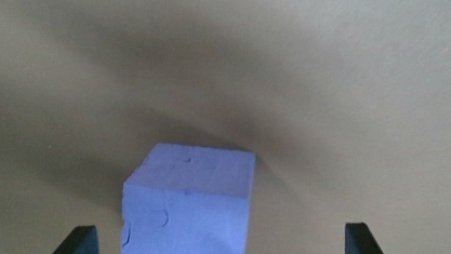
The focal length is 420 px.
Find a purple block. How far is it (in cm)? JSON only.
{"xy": [186, 199], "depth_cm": 19.4}
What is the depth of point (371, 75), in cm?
23.8
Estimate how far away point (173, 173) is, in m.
0.212
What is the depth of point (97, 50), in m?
0.242
